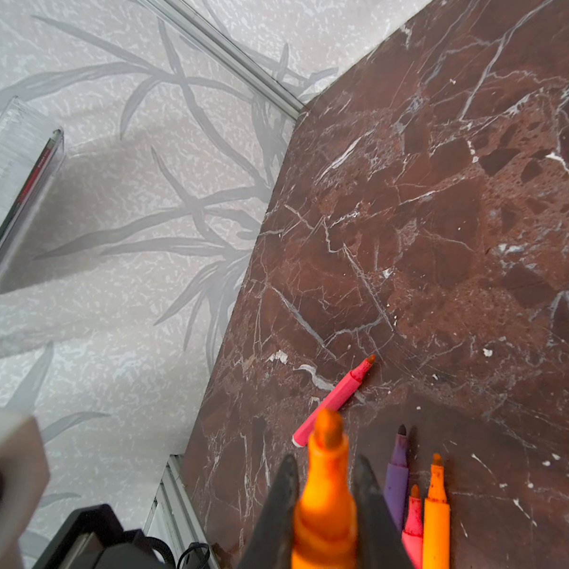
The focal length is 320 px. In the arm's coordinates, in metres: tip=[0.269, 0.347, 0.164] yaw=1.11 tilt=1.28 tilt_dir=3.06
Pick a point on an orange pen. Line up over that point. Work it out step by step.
Orange pen: pixel (324, 510)
Going straight down, the gripper lands at: (316, 470)
Offset right in the image ~ 0.020 m
Offset up in the image ~ -0.011 m
Image right, in the arm's axes = (cos(yaw), sin(yaw)) = (cos(1.11), sin(1.11)) = (0.445, 0.896)
Image up, in the arm's axes = (-sin(yaw), cos(yaw)) = (-0.896, 0.445)
Move = offset right * image right + offset up * image up = 0.020 * (0.445, 0.896) + (-0.011) * (-0.896, 0.445) = (0.019, 0.013) m
Target = tip + move = (0.269, 0.347) + (0.019, 0.013) = (0.288, 0.360) m
Length of the move = sqrt(0.019**2 + 0.013**2) = 0.023 m
Already lined up (within 0.02 m)? 0.023 >= 0.02, so no
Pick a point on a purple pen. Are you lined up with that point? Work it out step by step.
Purple pen: pixel (396, 472)
Going straight down, the gripper lands at: (316, 470)
Offset right in the image ~ -0.081 m, after correcting for the viewing angle (in raw pixels, the point is right of the landing spot)
Offset up in the image ~ 0.019 m
Image right, in the arm's axes = (cos(yaw), sin(yaw)) = (cos(1.11), sin(1.11)) = (0.445, 0.896)
Image up, in the arm's axes = (-sin(yaw), cos(yaw)) = (-0.896, 0.445)
Move = offset right * image right + offset up * image up = -0.081 * (0.445, 0.896) + 0.019 * (-0.896, 0.445) = (-0.053, -0.064) m
Target = tip + move = (0.269, 0.347) + (-0.053, -0.064) = (0.216, 0.283) m
Length of the move = sqrt((-0.053)**2 + (-0.064)**2) = 0.083 m
Lined up (within 0.02 m)? 0.083 >= 0.02, so no
